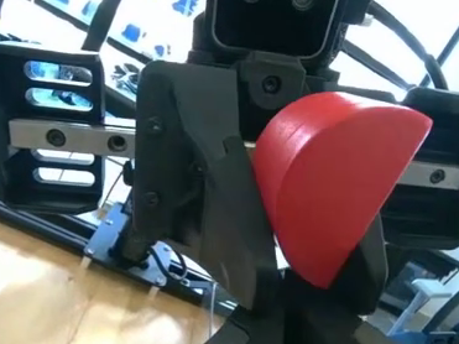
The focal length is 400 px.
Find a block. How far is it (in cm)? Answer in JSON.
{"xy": [328, 178], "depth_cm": 9.4}
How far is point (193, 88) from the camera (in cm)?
13.4
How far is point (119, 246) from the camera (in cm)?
59.8
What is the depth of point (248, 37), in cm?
16.1
